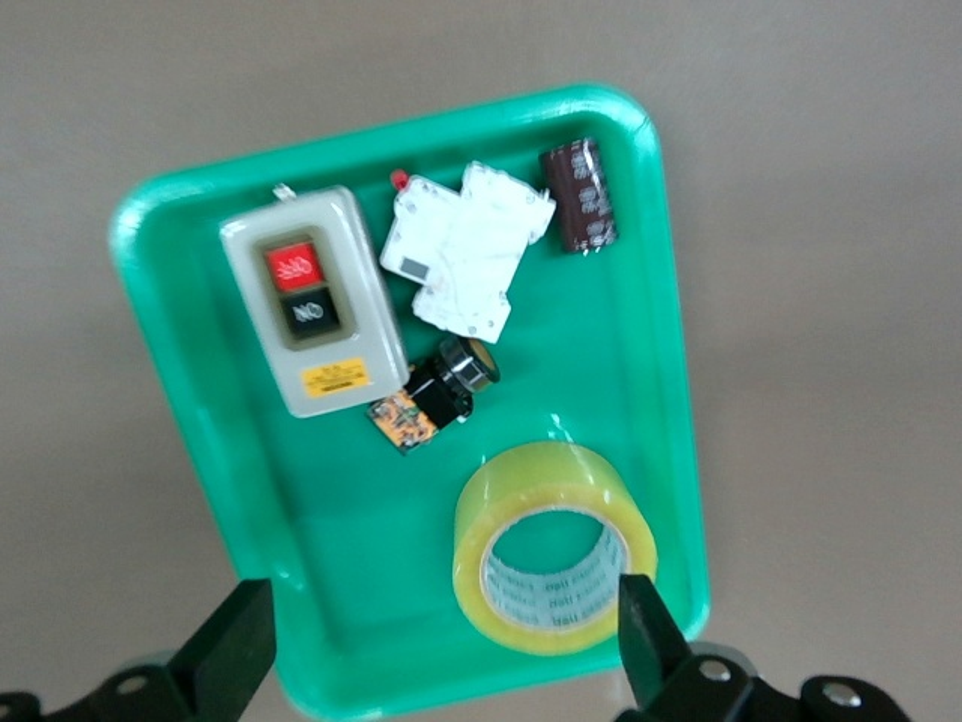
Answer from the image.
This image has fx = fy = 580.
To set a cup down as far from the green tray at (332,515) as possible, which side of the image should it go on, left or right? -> right
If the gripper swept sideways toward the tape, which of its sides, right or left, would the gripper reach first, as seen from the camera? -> left
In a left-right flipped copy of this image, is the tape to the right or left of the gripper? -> left
